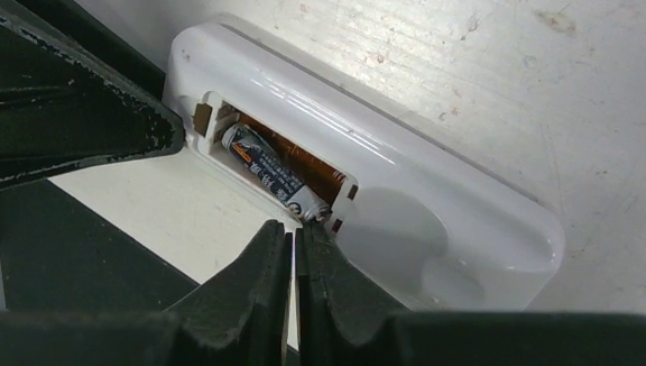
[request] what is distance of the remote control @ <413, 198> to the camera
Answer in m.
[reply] That's 0.133 m.
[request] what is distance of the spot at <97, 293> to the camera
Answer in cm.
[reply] That's 26.9 cm.
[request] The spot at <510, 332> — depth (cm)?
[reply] That's 3.4 cm.
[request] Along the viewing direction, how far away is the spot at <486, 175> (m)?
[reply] Estimated at 0.136 m.
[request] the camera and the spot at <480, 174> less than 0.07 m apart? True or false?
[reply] false
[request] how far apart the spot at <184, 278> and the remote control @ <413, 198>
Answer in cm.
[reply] Approximately 13.6 cm.
